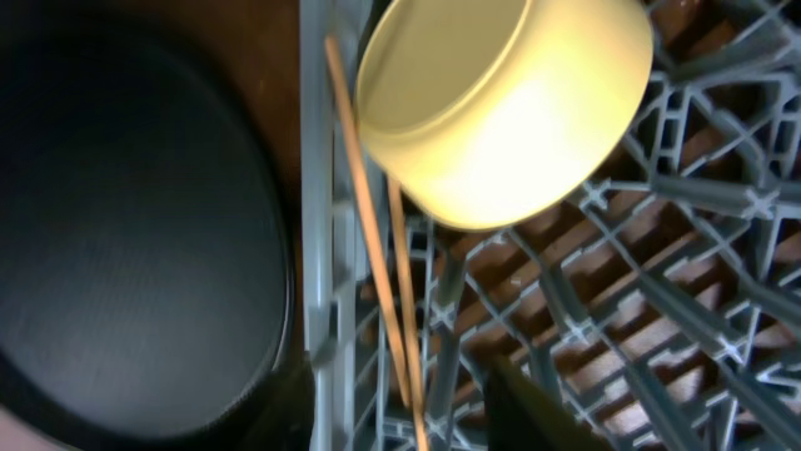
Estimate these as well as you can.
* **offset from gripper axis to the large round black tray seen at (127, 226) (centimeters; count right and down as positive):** (-21.2, 6.1)
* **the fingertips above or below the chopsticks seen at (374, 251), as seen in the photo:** below
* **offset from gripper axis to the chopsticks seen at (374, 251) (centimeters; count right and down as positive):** (-1.2, 2.7)
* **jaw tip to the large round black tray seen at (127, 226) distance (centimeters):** 30.6
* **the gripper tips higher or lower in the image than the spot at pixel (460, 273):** lower
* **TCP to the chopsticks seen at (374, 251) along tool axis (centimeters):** 11.1
